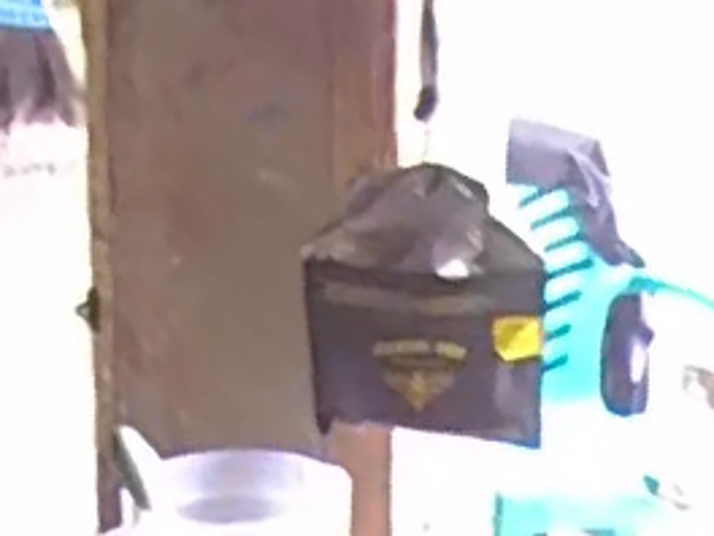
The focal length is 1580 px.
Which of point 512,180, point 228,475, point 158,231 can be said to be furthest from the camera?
point 512,180

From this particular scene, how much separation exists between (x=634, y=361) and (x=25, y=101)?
1.18 metres

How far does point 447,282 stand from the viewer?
927 mm

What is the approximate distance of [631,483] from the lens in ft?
8.93

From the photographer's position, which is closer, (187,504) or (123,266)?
(187,504)

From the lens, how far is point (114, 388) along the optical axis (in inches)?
50.90

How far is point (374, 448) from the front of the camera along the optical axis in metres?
1.01

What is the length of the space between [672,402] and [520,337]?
201.6 centimetres

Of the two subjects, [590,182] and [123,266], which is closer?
[123,266]

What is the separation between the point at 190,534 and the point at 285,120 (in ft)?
0.91

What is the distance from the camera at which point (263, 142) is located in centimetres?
105.2

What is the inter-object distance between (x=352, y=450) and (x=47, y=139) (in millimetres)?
1437

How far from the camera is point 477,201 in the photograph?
91.5cm

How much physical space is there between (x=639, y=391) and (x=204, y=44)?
6.252 ft

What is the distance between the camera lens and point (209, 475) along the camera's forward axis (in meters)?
1.02

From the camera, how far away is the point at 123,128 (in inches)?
50.71

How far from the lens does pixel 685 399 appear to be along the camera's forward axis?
2906mm

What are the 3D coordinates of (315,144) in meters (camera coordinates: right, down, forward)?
(-0.027, -0.081, 1.046)

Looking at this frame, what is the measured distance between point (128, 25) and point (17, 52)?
1231 mm

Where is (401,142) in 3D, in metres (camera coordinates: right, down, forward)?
(0.028, -0.078, 0.976)

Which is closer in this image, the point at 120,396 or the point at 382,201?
the point at 382,201

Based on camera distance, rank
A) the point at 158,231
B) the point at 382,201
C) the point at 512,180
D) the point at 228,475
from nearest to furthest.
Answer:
the point at 382,201, the point at 228,475, the point at 158,231, the point at 512,180

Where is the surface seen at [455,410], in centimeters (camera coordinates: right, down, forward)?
(5.9, 8.4, 93.2)
